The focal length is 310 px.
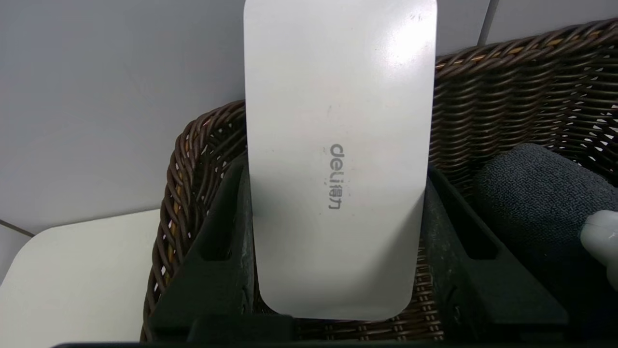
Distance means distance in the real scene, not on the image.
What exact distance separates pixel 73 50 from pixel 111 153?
0.279 feet

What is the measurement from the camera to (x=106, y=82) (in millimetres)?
183

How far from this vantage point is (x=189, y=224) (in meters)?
0.154

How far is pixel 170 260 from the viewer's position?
14.0 centimetres

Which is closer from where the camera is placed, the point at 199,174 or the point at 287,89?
the point at 287,89

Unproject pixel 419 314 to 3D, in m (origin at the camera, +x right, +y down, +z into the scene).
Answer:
(0.071, 0.089, 0.193)

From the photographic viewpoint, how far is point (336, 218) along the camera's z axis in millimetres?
106

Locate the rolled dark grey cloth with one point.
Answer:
(531, 193)

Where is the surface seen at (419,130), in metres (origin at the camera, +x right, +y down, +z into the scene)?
(0.035, -0.013, 0.096)

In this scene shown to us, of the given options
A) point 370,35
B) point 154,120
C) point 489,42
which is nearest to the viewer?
point 370,35

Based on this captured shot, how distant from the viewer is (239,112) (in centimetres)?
19.1

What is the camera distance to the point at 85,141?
0.218 meters

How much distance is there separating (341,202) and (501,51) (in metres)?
0.143

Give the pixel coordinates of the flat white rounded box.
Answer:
(337, 96)

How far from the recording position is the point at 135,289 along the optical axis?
0.807 ft

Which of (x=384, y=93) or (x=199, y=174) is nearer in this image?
(x=384, y=93)

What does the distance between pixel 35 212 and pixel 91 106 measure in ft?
0.517

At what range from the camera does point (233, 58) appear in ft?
0.581

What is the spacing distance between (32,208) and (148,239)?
4.28 inches
